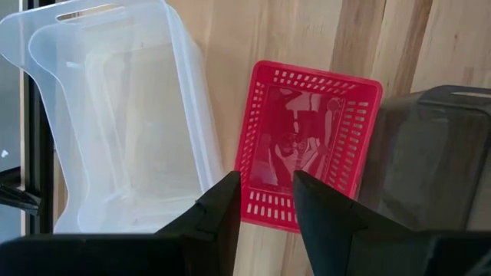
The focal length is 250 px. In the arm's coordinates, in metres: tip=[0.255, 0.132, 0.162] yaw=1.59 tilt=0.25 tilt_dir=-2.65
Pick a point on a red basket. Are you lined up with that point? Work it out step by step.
Red basket: at (312, 106)
Spot straight below the gripper: (275, 137)
Error right in the image: about 0.041 m
Error up in the image: about 0.034 m
Image right, in the arm's axes = (cos(yaw), sin(yaw)) = (cos(1.59), sin(1.59)) = (-0.019, 1.000)
Image up, in the arm's axes = (-sin(yaw), cos(yaw)) = (-1.000, -0.019)
Move = error right * image right + error up * image up = 0.041 * (-0.019, 1.000) + 0.034 * (-1.000, -0.019) = (-0.035, 0.040) m
Goal = tip + move = (0.255, 0.132) + (-0.035, 0.040) = (0.220, 0.172) m
Distance to move = sqrt((-0.035)^2 + 0.040^2) = 0.053 m
Lined up (within 0.02 m)? 0.053 >= 0.02, so no
